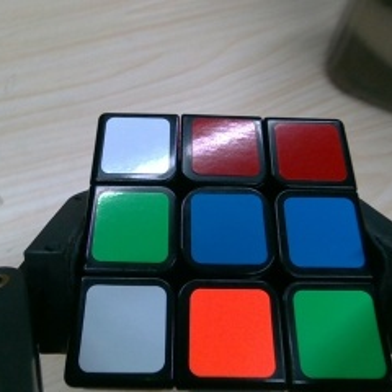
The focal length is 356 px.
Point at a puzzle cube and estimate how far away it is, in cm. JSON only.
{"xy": [227, 248], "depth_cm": 7.4}
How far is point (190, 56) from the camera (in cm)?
24.1
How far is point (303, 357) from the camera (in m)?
0.065
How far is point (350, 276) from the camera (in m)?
0.072
